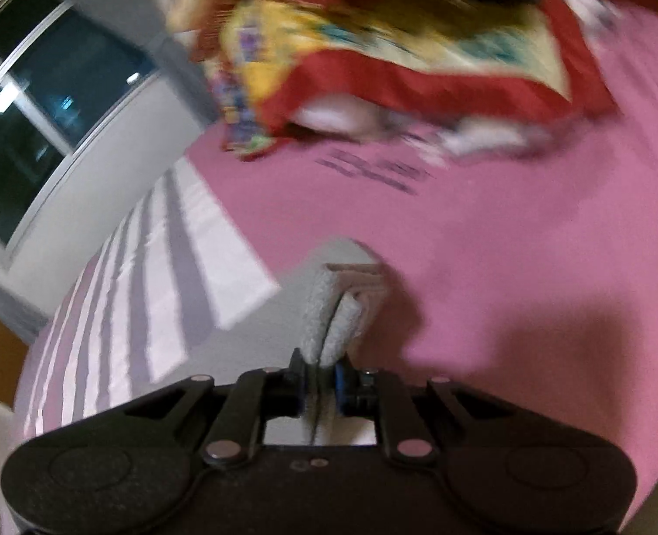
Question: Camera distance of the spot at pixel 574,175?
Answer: Looking through the camera, the spot at pixel 574,175 is about 17.0 cm away.

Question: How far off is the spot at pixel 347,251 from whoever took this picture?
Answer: The spot at pixel 347,251 appears at a camera distance of 22.2 cm.

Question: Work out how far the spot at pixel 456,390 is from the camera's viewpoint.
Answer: From the viewpoint of this photo, the spot at pixel 456,390 is 8.0 cm away.

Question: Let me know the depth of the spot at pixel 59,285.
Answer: The distance between the lens and the spot at pixel 59,285 is 151.1 cm.

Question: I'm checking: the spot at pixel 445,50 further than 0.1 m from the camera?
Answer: yes

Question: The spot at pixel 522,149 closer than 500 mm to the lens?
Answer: yes

